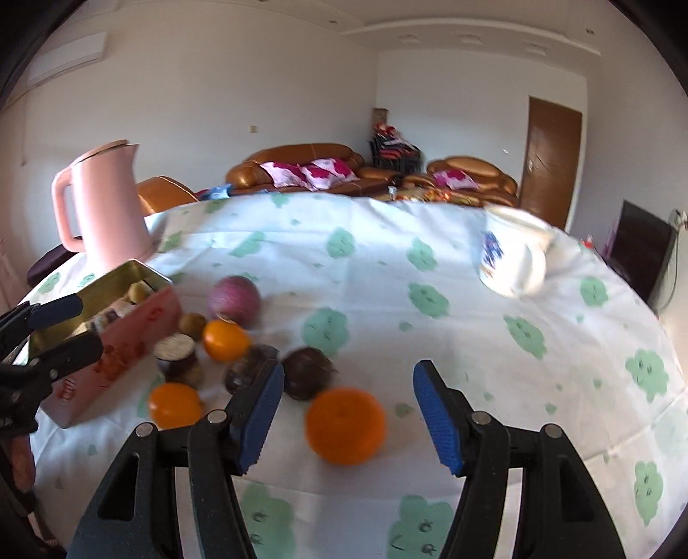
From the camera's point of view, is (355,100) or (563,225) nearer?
(563,225)

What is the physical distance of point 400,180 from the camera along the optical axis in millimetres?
3396

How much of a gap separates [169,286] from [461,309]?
0.304 m

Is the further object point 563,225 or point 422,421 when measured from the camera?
point 563,225

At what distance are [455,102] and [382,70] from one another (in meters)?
1.440

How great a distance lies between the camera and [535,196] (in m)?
3.009

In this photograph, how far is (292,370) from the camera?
0.173 meters

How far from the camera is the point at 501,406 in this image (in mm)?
166

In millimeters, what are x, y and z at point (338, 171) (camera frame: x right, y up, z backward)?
(-105, 1447, -2830)

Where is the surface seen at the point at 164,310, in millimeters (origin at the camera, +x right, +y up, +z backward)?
(-178, -14, -213)

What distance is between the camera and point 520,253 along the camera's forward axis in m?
0.257

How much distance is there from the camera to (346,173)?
9.612ft

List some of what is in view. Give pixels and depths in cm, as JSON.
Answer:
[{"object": "mug", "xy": [514, 258], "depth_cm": 26.5}]

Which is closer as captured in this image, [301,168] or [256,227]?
[256,227]

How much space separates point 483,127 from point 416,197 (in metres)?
2.470

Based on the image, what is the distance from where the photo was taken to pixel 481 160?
10.018 feet

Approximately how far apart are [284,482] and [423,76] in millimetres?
4837

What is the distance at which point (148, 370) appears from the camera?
0.184 m
